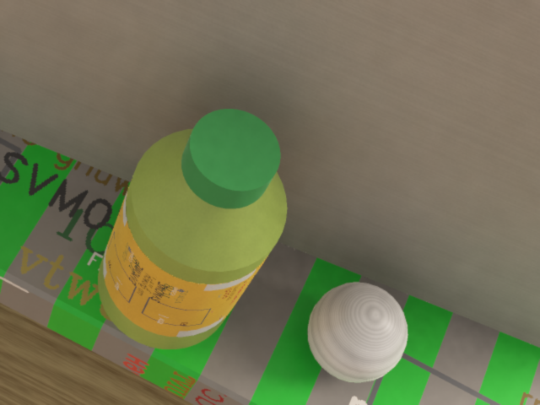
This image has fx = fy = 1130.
Prompt: Is the width of the bottle at <193, 229> above 1.5 inches?
Response: Yes.

Prompt: Does the width of the ball at <357, 332> exceed 2 inches?
Response: No.

Prompt: Say which is more distant from the camera: the bottle at <193, 229> or the ball at <357, 332>.
Response: Between the bottle at <193, 229> and the ball at <357, 332>, the object deeper in the scene is the ball.

